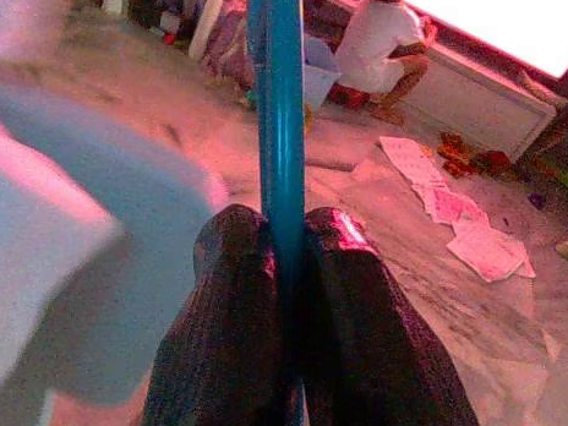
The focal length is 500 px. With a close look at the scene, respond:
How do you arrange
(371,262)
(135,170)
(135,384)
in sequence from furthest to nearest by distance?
1. (135,384)
2. (135,170)
3. (371,262)

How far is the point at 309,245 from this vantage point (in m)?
0.083

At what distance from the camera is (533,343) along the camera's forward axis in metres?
1.320

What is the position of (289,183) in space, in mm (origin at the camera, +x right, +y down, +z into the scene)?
(1, -5, 88)

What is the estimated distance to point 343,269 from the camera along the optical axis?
0.071 meters

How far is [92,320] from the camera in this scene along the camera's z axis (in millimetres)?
275

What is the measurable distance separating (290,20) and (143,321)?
22.1 cm

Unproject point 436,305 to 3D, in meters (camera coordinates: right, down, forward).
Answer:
(0.385, 0.234, 1.290)

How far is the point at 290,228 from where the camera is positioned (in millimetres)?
85

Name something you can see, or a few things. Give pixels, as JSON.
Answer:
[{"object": "blue hanger", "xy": [273, 55]}]

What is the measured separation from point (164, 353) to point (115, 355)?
0.245 meters

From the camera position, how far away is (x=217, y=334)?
0.063m

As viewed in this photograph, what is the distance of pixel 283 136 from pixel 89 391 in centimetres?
27.8

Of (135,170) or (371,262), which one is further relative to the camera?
(135,170)

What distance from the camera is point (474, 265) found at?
4.860 ft

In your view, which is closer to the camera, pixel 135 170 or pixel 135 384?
pixel 135 170

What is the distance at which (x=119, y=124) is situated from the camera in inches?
9.61
